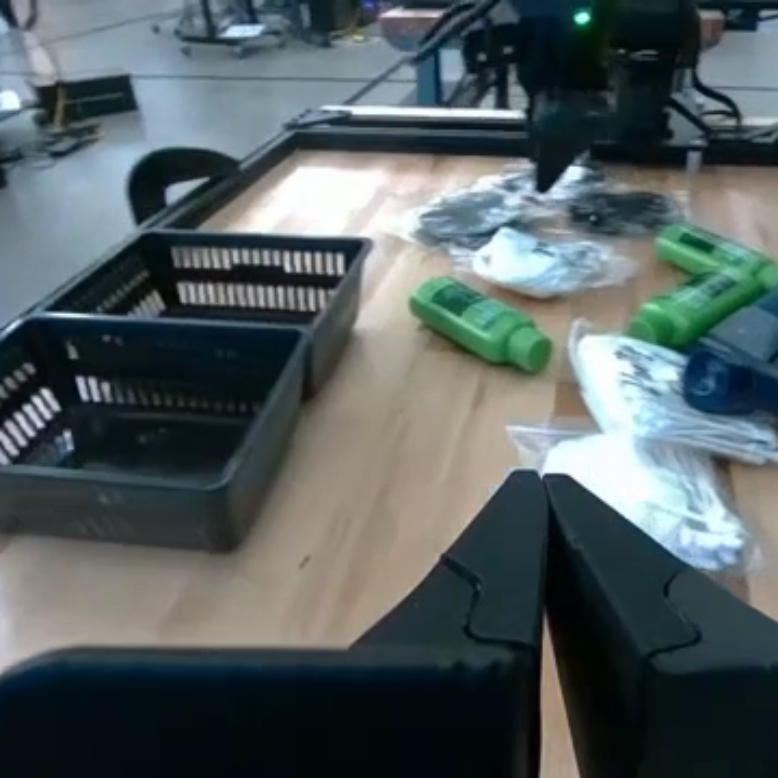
1. Would the gripper's fingertips pass the green tube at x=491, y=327 on a forward move of 20 cm? (Y/N)
N
2. In relation to the green tube, is the white packet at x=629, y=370 right or left in the image?
right
3. Will the fingertips go beyond the white packet if the gripper is pushed forward 10 cm? (Y/N)
N
